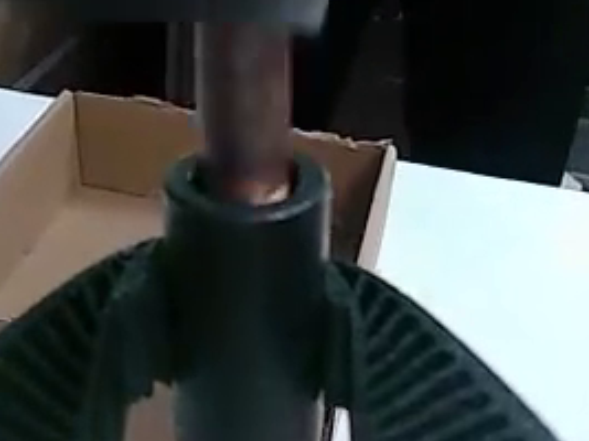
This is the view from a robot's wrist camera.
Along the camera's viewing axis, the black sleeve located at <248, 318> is 122mm out.
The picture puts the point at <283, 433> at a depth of 133mm.
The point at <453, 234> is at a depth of 465mm.
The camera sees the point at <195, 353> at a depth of 127mm.
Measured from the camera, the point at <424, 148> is 1017mm away.
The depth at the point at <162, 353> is 128mm.
